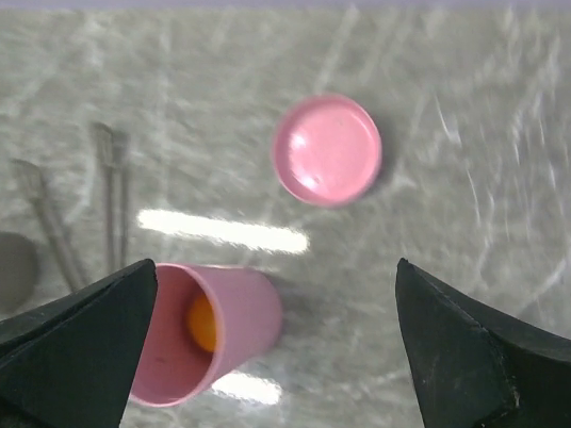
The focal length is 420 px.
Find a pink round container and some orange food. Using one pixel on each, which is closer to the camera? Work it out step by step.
Pink round container: pixel (177, 369), depth ≈ 38.6 cm
Orange food: pixel (200, 313), depth ≈ 43.3 cm
Depths: 38.6 < 43.3
Answer: pink round container
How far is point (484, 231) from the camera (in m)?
0.409
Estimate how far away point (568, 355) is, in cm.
6.9
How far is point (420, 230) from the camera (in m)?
0.424
